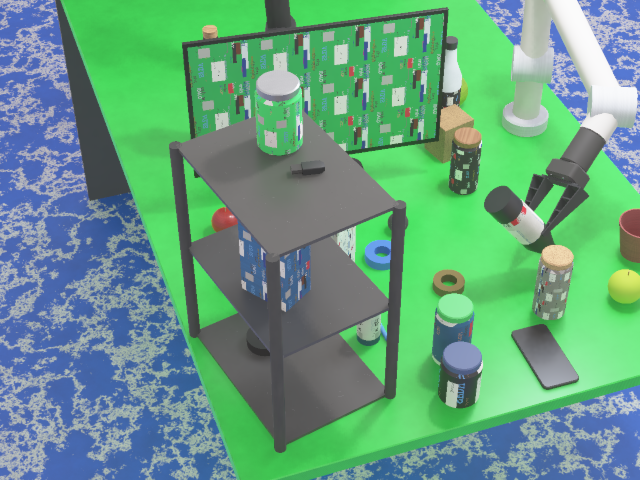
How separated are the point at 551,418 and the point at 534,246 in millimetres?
898

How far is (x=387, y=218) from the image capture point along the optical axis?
2558 mm

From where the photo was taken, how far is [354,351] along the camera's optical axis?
227.2cm

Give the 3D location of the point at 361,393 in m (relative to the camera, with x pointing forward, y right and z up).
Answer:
(2.197, 0.074, -0.273)

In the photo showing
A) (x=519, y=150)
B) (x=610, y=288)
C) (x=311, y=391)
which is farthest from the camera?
(x=519, y=150)

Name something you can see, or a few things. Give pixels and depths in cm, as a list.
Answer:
- bottle (517,219): 229.6 cm
- jar (460,375): 212.0 cm

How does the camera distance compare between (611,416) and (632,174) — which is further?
(632,174)

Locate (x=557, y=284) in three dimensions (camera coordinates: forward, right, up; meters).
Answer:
(2.267, 0.436, -0.082)

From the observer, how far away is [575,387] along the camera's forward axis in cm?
221.4

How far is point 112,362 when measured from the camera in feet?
10.695

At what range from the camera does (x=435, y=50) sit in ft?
8.036

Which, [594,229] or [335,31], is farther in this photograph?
[594,229]

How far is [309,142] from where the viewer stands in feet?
6.630

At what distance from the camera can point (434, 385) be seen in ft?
7.279

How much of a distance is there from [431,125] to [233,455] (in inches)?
33.70

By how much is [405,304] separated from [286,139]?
540 millimetres

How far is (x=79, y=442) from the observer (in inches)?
120.56

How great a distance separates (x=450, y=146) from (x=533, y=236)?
1.346 feet
